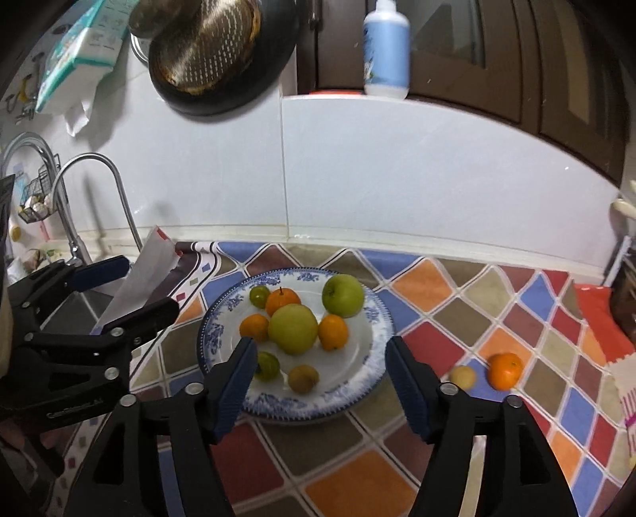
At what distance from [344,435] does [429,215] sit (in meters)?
0.288

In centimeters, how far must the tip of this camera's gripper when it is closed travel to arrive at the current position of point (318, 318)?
15.5

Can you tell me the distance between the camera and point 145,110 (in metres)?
0.255

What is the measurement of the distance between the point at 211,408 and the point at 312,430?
0.147 m

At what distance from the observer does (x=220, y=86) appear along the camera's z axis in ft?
0.692

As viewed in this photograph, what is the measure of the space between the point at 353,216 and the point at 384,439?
274 millimetres

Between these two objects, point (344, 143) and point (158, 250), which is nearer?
point (344, 143)

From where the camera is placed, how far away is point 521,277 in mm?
294

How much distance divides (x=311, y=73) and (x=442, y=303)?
380 millimetres

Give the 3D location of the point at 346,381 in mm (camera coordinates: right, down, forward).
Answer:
(23, 100, 211)

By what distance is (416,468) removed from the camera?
0.143 metres

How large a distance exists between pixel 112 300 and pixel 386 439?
376 millimetres

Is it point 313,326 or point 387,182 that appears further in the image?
point 387,182

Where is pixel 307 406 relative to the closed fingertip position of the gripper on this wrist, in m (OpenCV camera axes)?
(-0.013, 0.078, 0.060)

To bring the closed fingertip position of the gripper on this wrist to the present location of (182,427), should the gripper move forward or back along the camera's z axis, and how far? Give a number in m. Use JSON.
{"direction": "back", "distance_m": 0.077}

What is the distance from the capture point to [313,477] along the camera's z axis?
144mm

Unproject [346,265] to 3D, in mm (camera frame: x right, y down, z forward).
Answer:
(34, -11, 337)

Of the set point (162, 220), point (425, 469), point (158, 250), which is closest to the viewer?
point (425, 469)

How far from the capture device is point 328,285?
0.910 ft

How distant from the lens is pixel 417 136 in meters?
0.252

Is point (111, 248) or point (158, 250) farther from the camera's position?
point (111, 248)

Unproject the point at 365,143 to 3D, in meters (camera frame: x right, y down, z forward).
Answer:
(0.054, -0.161, 0.270)

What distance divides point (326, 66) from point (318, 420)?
0.430 m

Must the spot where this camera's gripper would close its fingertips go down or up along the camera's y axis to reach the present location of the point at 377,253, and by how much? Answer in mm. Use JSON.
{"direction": "up", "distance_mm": 65}

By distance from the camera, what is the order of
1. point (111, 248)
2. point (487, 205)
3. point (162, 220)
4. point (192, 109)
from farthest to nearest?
point (111, 248) > point (162, 220) > point (487, 205) > point (192, 109)

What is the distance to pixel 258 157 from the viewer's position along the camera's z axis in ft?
0.978

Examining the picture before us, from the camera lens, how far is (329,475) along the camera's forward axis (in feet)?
0.475
